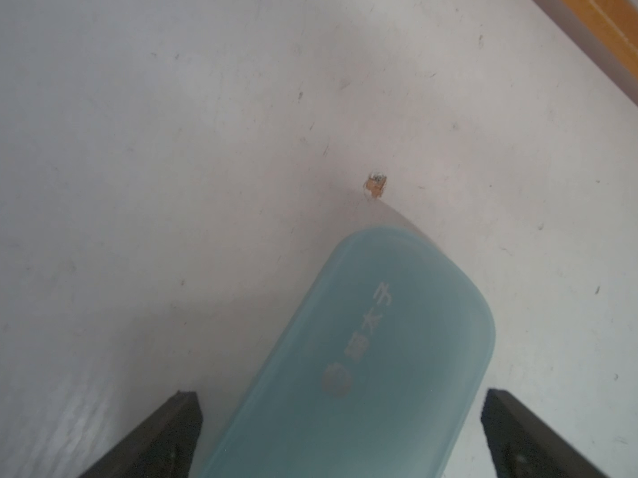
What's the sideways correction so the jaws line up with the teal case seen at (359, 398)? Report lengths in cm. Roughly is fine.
1 centimeter to the right

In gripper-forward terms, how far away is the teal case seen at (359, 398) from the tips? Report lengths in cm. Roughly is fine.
~1 centimeter

